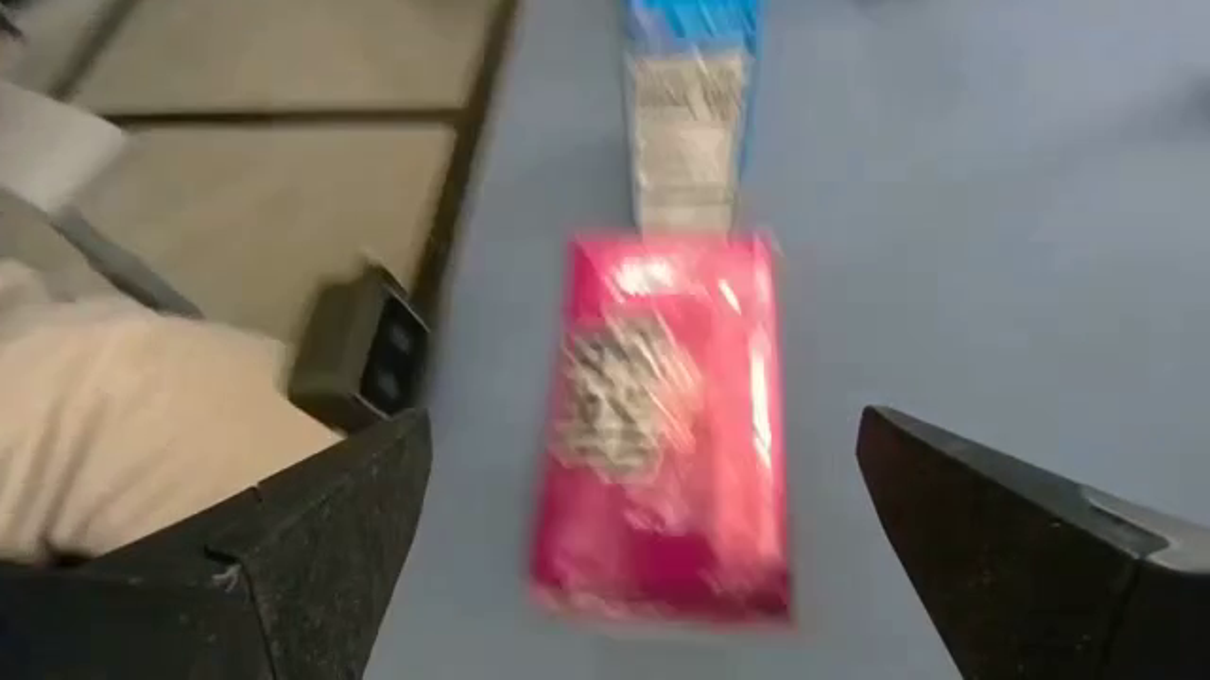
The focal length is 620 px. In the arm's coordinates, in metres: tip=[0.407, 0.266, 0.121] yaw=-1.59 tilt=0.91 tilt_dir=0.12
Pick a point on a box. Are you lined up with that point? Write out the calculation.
Box: at (666, 425)
Going straight down, the gripper lands at: (657, 447)
Gap right in the image ≈ 0.002 m
Gap up in the image ≈ 0.002 m
Image right, in the arm's axes = (cos(yaw), sin(yaw)) = (cos(-1.59), sin(-1.59)) = (-0.019, -1.000)
Image up, in the arm's axes = (-sin(yaw), cos(yaw)) = (1.000, -0.019)
Move = gap right × image right + gap up × image up = 0.002 × (-0.019, -1.000) + 0.002 × (1.000, -0.019) = (0.002, -0.002) m
Target = tip + move = (0.407, 0.266) + (0.002, -0.002) = (0.409, 0.264) m
Length of the move = √(0.002² + (-0.002)²) = 0.003 m
Lined up (within 0.02 m)? 0.003 < 0.02, so yes
